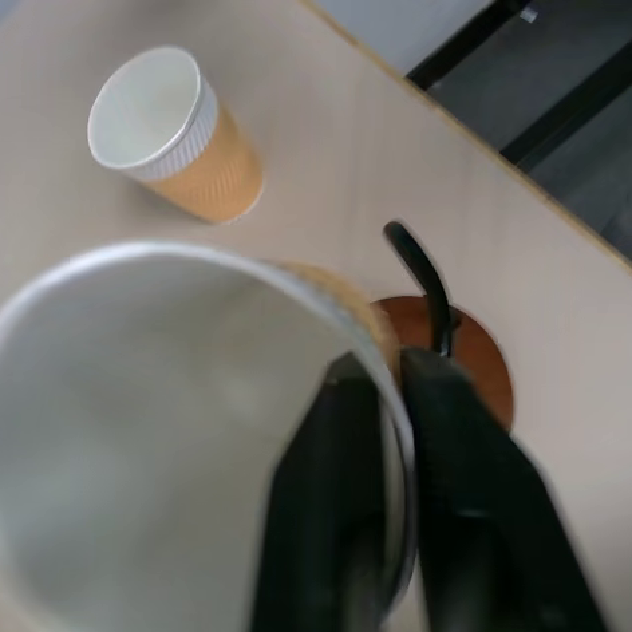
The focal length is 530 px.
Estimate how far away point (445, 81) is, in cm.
101.3
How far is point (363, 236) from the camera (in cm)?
30.3
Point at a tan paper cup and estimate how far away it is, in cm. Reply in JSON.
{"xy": [155, 130], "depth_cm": 28.6}
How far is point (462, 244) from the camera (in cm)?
27.9
